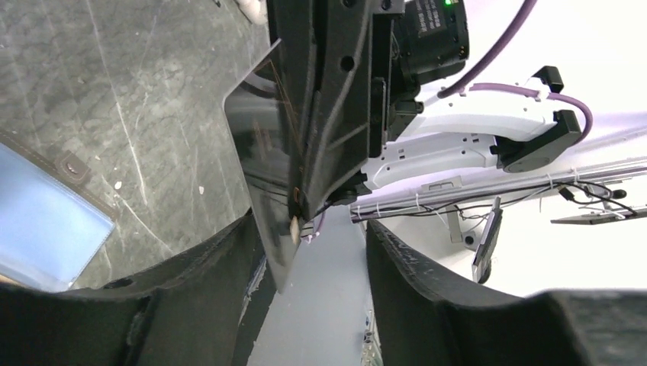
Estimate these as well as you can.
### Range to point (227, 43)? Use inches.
20.3 in.

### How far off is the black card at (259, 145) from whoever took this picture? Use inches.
5.4 in.

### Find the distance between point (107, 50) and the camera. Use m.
0.314 m.

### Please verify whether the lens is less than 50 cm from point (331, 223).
Nope.

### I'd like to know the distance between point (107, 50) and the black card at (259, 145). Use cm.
27.6 cm.

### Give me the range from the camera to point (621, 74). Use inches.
26.3 in.

